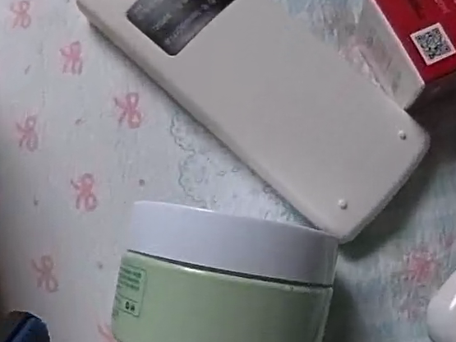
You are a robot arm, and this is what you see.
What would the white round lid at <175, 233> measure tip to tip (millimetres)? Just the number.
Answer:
63
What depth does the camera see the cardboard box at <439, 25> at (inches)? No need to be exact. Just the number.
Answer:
7
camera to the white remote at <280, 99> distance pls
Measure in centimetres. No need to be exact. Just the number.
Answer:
21
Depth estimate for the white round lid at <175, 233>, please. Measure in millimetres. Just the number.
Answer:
140
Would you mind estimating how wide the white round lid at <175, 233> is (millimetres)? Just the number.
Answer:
15
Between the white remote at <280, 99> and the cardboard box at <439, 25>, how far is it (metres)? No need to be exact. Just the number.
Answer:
0.07
